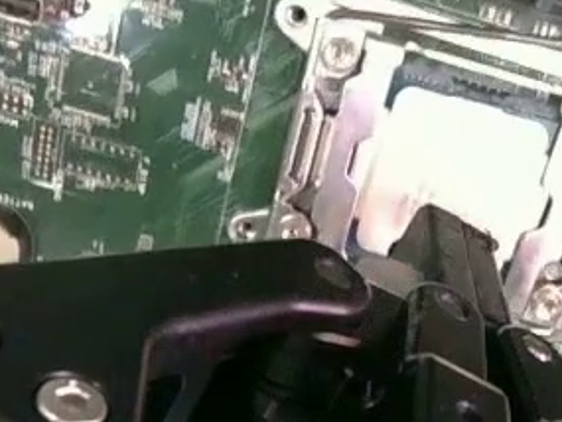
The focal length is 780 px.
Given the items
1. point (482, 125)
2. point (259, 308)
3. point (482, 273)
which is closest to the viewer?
point (259, 308)

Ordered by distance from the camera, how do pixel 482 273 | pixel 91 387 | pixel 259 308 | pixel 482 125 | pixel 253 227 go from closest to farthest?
pixel 91 387 → pixel 259 308 → pixel 482 273 → pixel 482 125 → pixel 253 227

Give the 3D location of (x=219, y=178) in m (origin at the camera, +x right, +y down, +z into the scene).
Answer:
(-0.015, -0.008, 0.211)

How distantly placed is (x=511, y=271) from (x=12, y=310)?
146mm

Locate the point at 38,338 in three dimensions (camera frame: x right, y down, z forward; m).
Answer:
(-0.023, 0.012, 0.078)

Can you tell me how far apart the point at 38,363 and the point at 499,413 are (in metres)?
0.052

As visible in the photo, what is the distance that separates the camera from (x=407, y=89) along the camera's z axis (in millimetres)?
189

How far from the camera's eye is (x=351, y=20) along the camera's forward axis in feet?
0.624

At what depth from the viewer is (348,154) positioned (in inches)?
7.71

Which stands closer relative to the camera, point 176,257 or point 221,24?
point 176,257

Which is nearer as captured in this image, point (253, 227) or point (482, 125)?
point (482, 125)

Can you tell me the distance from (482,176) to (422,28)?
0.038 meters

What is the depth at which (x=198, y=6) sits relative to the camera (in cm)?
19.9

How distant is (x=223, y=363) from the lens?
0.105 m

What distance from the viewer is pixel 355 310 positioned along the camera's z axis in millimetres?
106

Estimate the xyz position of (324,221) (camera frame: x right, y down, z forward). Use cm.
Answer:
(1.1, 0.3, 20.2)

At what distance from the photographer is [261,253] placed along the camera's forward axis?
110 millimetres

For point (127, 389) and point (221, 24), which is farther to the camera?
point (221, 24)

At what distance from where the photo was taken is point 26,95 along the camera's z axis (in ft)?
0.696

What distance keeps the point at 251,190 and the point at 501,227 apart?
6.6cm

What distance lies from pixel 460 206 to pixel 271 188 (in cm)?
5.0

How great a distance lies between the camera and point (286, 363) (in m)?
0.105

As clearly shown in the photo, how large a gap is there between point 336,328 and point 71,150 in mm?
129
